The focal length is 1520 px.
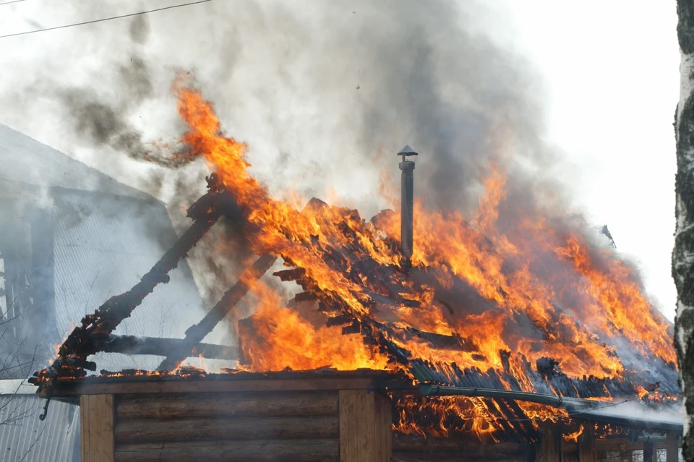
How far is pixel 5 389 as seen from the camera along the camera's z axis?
38250 millimetres

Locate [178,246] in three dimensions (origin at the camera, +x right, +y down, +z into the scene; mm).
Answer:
(-2575, 233, 23281)

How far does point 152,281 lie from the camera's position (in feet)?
76.2

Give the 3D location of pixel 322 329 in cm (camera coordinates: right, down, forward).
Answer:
(-40, 161, 2484)

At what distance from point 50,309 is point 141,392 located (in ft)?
90.9

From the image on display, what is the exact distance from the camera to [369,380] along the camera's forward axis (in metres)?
19.7

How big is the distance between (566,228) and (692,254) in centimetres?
2688

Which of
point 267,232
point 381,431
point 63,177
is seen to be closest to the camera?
point 381,431

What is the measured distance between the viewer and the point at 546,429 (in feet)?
73.2

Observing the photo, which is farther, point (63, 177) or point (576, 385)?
point (63, 177)

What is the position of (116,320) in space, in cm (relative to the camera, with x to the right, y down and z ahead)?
(-337, 131, 2227)

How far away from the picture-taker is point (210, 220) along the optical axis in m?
23.8

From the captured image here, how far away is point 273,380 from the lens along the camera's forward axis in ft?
65.5

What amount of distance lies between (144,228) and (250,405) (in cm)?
3640

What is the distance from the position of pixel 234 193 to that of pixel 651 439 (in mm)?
8610

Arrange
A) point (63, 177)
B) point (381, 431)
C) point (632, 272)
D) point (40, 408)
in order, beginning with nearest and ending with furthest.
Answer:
point (381, 431), point (632, 272), point (40, 408), point (63, 177)

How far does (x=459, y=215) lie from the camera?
33.3 metres

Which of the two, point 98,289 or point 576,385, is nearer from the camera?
point 576,385

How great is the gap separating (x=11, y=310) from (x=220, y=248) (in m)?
15.5

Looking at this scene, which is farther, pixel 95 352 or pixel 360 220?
pixel 360 220

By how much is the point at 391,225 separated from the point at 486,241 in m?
2.60

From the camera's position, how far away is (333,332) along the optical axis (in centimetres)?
2383

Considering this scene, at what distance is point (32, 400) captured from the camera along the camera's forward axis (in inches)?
1502
